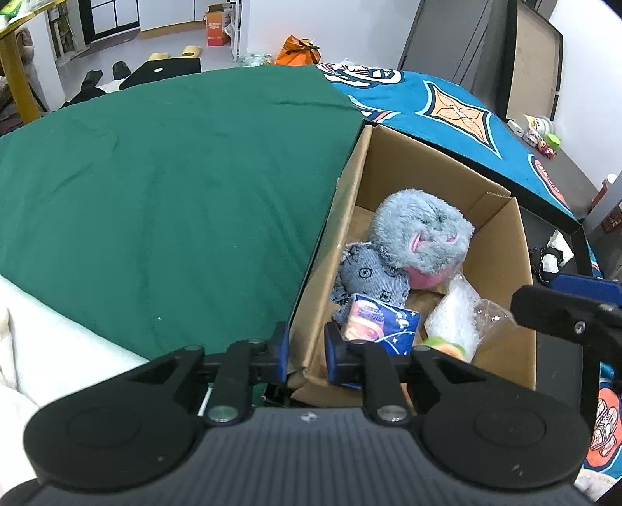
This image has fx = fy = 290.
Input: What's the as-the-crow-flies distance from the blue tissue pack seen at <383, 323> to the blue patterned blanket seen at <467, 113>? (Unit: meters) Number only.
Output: 0.542
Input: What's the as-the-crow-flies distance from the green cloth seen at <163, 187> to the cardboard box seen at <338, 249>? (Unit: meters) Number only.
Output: 0.247
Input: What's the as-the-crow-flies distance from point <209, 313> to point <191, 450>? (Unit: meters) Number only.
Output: 0.192
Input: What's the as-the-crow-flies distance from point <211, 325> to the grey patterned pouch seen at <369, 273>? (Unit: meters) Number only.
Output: 0.132
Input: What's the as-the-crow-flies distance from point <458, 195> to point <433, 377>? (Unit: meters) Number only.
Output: 0.211
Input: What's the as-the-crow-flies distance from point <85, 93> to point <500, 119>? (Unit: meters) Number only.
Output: 1.475
